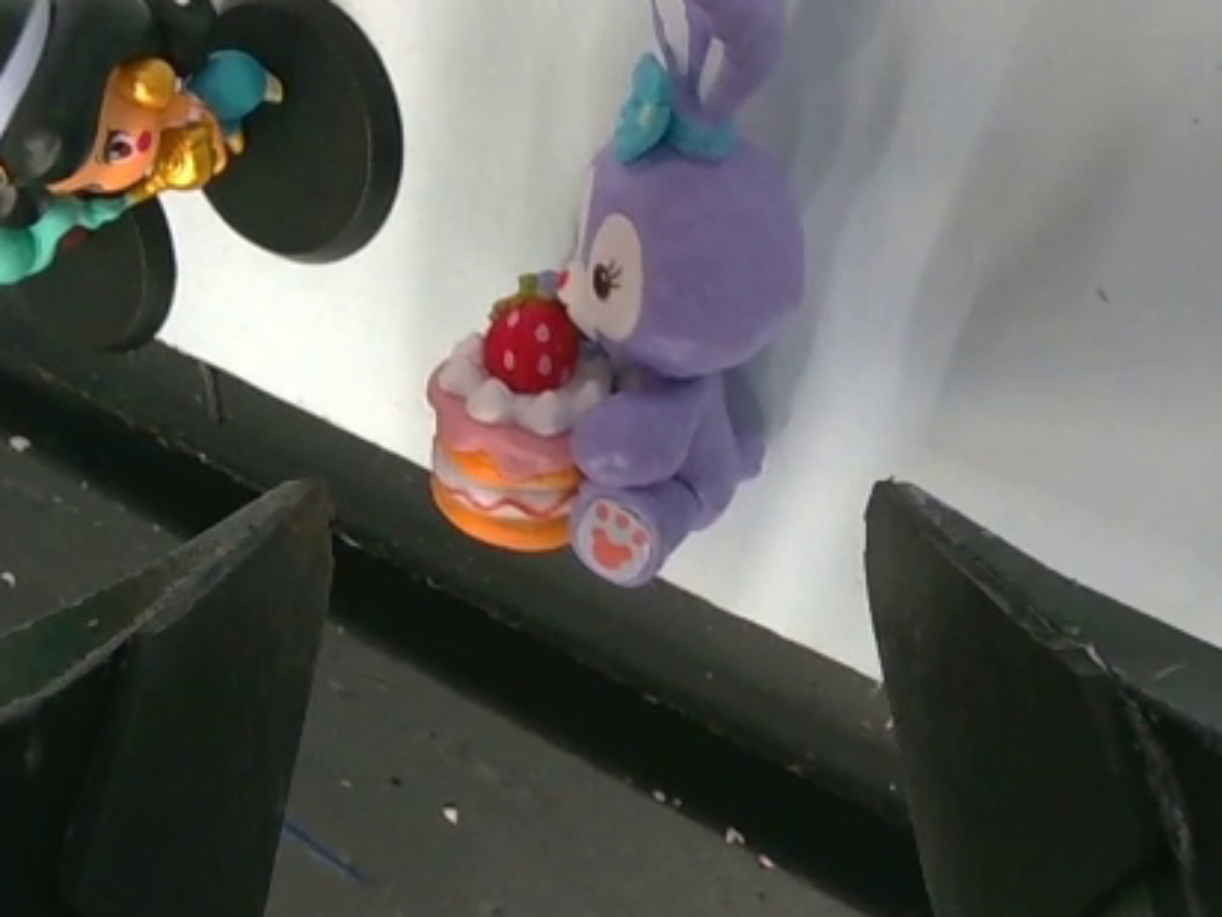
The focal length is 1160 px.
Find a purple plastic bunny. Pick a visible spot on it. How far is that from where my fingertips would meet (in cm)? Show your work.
Where the fingertips would meet: at (597, 507), depth ≈ 14.9 cm
Purple plastic bunny: at (683, 280), depth ≈ 13.7 cm
Ahead = object depth - fingertip depth = 13.7 - 14.9 = -1.2 cm
Right of the fingertips ≈ 1.0 cm
Down from the fingertips ≈ -2.8 cm
Distance = sqrt(ahead^2 + right^2 + down^2) = sqrt((-1.2)^2 + 1.0^2 + (-2.8)^2) = 3.2 cm
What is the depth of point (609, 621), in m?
0.20
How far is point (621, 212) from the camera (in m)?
0.14
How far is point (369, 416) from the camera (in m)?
0.21
